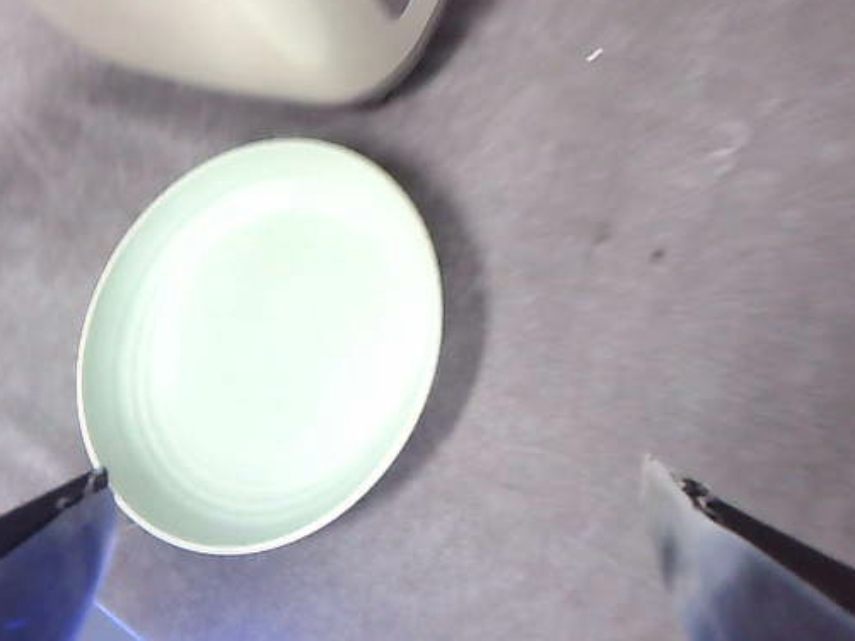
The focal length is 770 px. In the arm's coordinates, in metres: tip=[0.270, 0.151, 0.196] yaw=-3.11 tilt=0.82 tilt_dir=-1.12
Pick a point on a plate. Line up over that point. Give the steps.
Plate: at (261, 346)
Going straight down, the gripper lands at: (571, 568)
Gap right in the picture: about -0.142 m
Gap up in the picture: about 0.108 m
Picture right, in the arm's axes = (cos(yaw), sin(yaw)) = (cos(-3.11), sin(-3.11)) = (-1.000, -0.032)
Picture up, in the arm's axes = (-sin(yaw), cos(yaw)) = (0.032, -1.000)
Move = gap right * picture right + gap up * picture up = -0.142 * (-1.000, -0.032) + 0.108 * (0.032, -1.000) = (0.145, -0.103) m
New position = tip + move = (0.270, 0.151) + (0.145, -0.103) = (0.415, 0.048) m
Length of the move = sqrt(0.145^2 + (-0.103)^2) = 0.178 m
Lined up before moving (within 0.02 m)? 0.178 >= 0.02, so no
